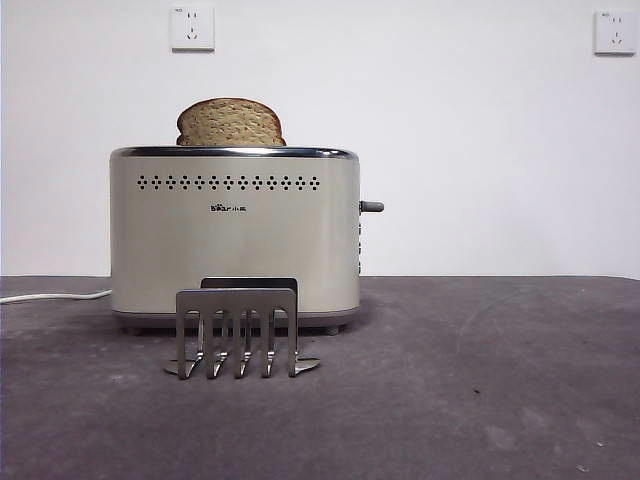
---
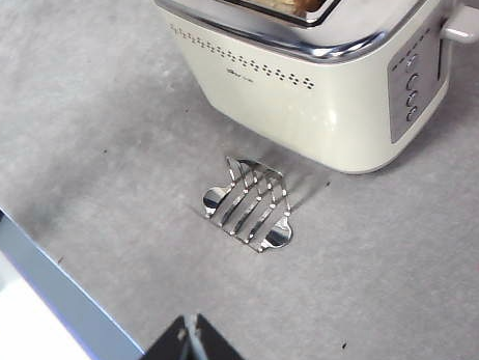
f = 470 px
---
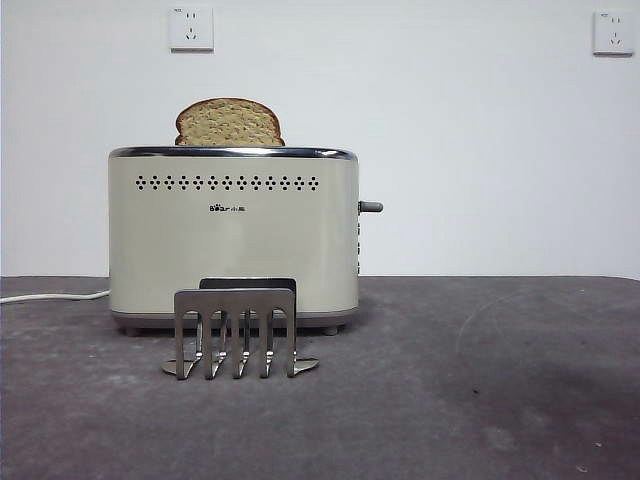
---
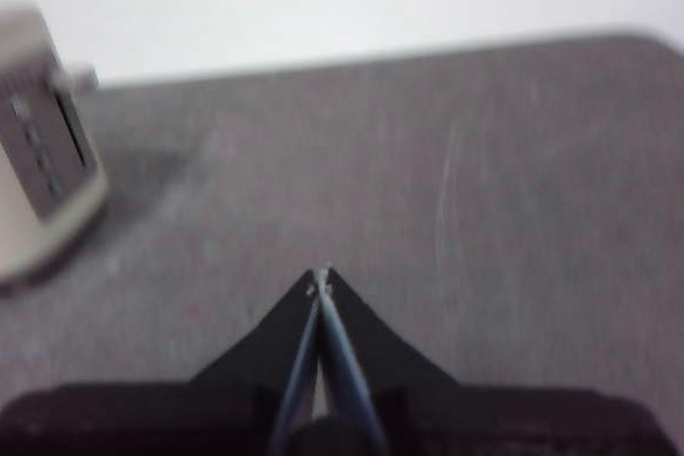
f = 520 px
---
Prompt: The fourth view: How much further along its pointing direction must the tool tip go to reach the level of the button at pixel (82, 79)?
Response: That'd be 26.7 centimeters.

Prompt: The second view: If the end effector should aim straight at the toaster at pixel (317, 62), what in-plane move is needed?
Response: 8.9 centimeters to the right and 6.7 centimeters up.

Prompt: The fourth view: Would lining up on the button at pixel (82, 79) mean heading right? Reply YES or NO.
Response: NO

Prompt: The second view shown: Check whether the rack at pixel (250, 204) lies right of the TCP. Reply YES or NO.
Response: YES

